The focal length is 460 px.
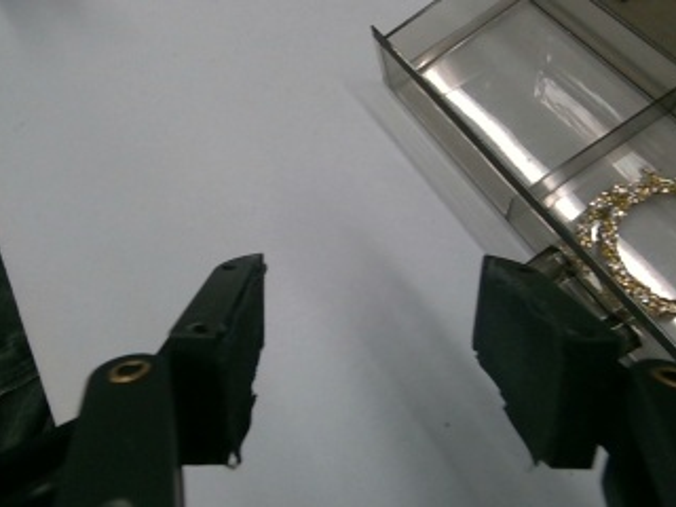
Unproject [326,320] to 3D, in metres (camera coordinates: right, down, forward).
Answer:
(-0.004, 0.024, 0.163)

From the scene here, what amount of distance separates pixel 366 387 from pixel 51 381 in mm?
127

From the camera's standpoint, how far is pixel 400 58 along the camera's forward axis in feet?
0.583

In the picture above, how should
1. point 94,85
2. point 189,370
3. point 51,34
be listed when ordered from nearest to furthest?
point 189,370 → point 94,85 → point 51,34

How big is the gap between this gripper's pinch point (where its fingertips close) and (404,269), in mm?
54

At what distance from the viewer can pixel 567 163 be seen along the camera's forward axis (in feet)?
0.531

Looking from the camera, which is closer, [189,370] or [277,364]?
[189,370]

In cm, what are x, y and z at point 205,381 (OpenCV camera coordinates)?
(-2.0, 2.0, 7.0)

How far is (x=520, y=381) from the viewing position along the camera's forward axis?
0.274 ft

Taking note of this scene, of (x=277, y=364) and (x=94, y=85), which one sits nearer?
(x=277, y=364)

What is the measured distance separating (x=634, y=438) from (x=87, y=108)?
9.92 inches

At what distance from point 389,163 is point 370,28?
0.069 m

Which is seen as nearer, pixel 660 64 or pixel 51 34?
pixel 660 64

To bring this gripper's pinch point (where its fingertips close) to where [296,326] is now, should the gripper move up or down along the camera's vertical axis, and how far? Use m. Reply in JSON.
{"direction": "down", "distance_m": 0.020}

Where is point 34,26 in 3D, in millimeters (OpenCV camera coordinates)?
(-175, -131, 257)

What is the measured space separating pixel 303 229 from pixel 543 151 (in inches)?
3.62

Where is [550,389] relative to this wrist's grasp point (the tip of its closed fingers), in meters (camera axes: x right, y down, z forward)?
(0.028, 0.015, -0.038)

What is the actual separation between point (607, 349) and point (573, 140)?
118 millimetres

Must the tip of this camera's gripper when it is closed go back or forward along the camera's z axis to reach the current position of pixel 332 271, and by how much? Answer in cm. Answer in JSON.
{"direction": "forward", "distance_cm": 5.6}

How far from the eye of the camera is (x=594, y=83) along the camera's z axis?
0.170 meters

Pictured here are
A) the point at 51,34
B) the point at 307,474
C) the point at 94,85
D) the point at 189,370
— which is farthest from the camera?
the point at 51,34

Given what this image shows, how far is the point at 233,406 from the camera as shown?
0.247 feet

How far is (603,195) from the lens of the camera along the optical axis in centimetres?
15.6

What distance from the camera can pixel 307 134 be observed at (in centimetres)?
19.1

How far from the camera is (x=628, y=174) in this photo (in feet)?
0.514

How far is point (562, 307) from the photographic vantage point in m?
0.078

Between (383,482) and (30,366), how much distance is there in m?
0.275
